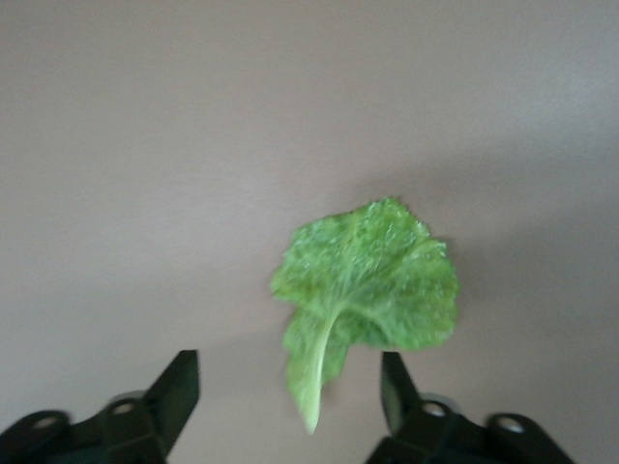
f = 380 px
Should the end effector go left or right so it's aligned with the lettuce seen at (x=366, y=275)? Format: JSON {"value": "right"}
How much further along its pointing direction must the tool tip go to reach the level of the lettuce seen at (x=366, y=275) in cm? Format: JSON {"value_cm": 10.5}
